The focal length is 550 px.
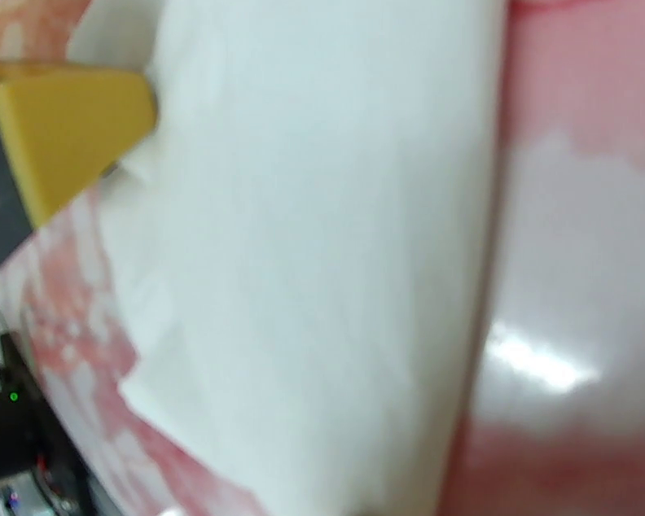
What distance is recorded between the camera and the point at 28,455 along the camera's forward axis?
12.30 inches

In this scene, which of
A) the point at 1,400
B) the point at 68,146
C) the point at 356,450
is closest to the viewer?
the point at 356,450

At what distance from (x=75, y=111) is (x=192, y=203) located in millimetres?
35

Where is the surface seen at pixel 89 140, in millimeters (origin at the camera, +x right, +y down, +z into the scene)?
(-52, -27, 112)

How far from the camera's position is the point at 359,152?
0.251 feet

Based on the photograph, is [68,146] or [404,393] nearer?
[404,393]

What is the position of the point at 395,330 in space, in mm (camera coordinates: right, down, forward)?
(10, 10, 77)

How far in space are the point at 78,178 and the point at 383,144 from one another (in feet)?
0.241

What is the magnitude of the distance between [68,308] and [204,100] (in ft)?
0.522

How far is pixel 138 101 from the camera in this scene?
0.389 ft

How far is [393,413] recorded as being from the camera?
0.260 feet

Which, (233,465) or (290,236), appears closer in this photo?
(290,236)

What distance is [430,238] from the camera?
7.1 cm

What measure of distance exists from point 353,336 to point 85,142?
0.247ft

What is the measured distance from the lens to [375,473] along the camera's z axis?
8.3cm

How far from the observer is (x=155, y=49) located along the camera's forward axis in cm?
12.0

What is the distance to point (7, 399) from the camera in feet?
1.033

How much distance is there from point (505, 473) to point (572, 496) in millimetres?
11

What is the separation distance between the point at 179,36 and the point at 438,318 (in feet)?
0.270

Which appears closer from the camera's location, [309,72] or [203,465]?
[309,72]

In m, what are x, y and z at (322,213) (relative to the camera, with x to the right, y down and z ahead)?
(0.000, -0.007, 0.083)

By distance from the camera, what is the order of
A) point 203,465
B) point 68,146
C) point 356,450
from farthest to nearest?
point 203,465 > point 68,146 > point 356,450

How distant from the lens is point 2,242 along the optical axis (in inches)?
4.26
